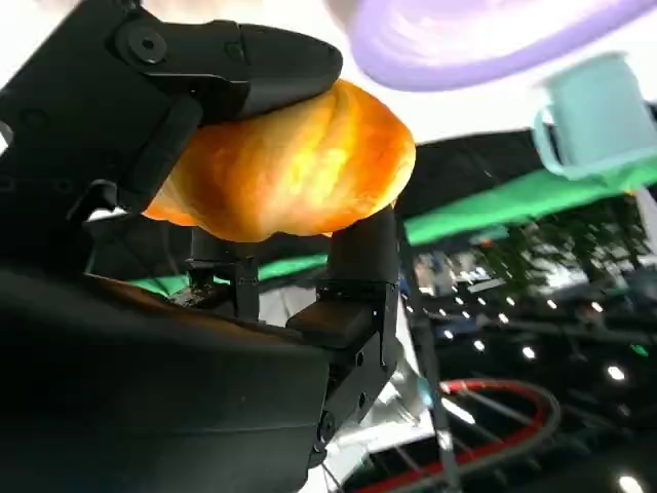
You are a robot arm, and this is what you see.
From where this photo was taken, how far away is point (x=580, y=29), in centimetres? 25
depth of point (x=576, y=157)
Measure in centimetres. 35
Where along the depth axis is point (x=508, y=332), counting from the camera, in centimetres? 469
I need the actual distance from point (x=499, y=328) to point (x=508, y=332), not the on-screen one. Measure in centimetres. 11
